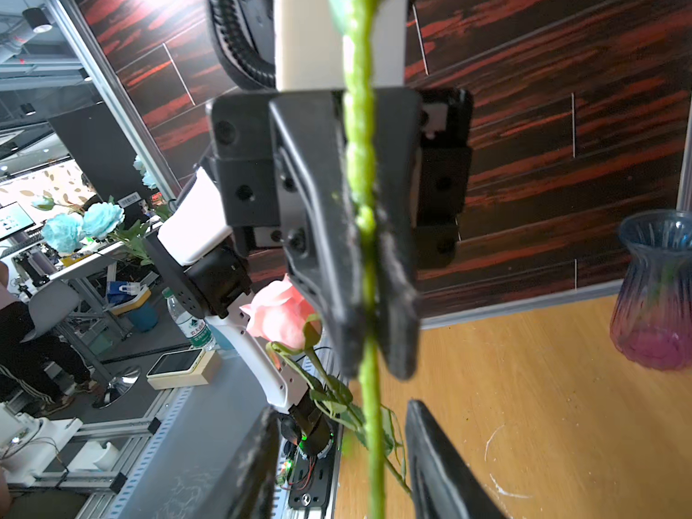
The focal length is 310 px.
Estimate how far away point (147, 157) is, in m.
0.732
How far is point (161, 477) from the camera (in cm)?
66.5
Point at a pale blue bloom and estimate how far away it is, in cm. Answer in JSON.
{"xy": [103, 217], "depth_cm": 66.4}
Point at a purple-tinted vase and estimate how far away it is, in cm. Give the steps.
Position in the image: (655, 317)
Endpoints: (651, 367), (669, 210)
Size in the image = √((669 - 651)² + (367 - 210)²) = 158 px
Actual size ≈ 23.4 cm
Depth = focal length × actual size / size in the image = 310 × 23.4 / 158 = 45.9 cm
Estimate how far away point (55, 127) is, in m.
0.783
